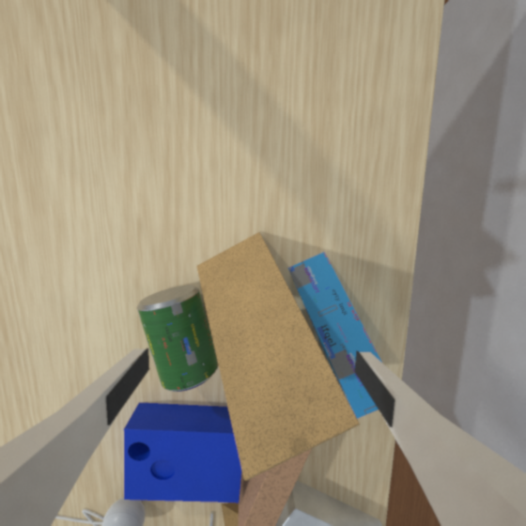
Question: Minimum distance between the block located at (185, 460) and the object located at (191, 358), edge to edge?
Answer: 62 mm

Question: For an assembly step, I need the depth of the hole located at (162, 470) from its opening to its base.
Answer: 5 mm

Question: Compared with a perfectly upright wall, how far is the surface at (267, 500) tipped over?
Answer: 90°

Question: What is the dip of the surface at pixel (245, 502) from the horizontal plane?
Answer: 90°

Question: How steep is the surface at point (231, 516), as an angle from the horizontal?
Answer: 34°

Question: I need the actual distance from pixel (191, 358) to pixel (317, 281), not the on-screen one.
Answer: 181 mm

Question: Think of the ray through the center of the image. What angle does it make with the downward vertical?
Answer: 11°

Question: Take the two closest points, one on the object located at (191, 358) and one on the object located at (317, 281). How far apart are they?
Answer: 119 mm

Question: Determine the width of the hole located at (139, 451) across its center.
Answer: 29 mm

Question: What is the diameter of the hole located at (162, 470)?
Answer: 32 mm

